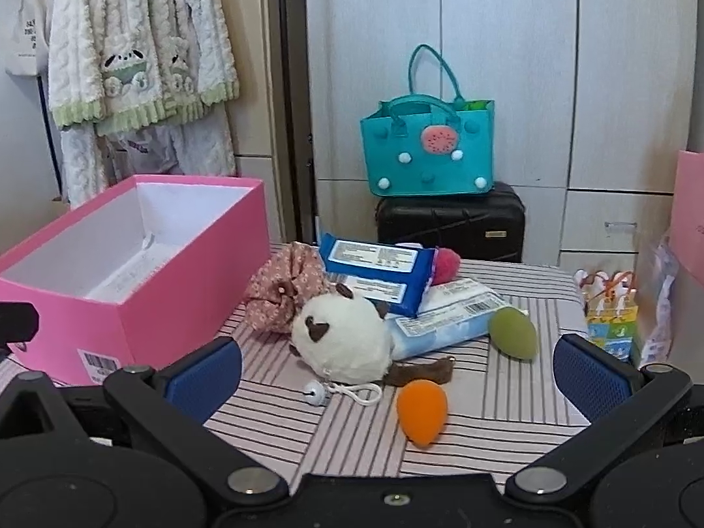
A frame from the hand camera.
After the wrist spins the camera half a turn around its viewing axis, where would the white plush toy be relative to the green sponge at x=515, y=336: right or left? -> Right.
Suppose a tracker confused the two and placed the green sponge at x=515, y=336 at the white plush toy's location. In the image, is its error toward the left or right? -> Left.
